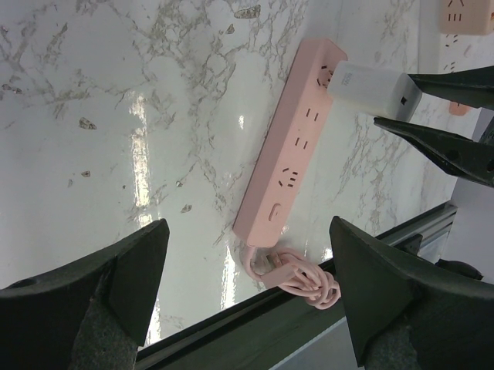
(1) Would moving the gripper leftward in the image take it from the pink power strip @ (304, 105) toward the white USB charger plug?
Solution: no
(2) Cutting the photo along a vertical line between the white USB charger plug and the pink power strip, which half, left or right, would the pink power strip end up in?
Solution: left
